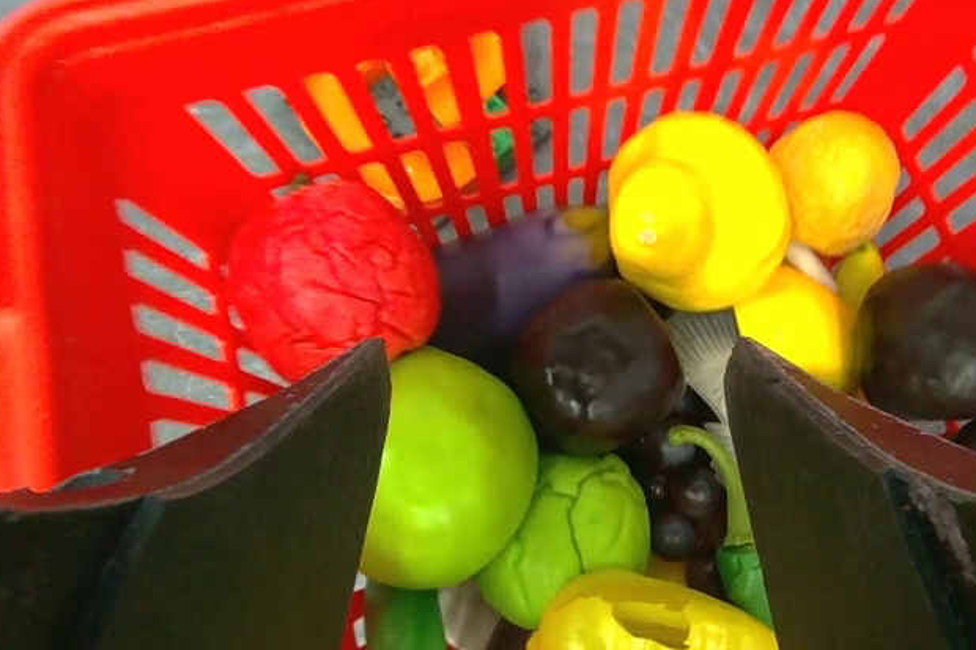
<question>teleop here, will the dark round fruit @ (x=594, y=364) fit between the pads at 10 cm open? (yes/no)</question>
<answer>Yes.</answer>
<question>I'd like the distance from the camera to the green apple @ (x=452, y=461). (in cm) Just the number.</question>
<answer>21</answer>
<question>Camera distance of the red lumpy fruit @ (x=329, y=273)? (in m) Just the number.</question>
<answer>0.20</answer>
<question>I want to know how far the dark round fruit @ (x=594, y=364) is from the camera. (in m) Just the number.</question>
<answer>0.24</answer>
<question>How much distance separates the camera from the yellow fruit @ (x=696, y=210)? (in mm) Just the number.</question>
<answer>224</answer>
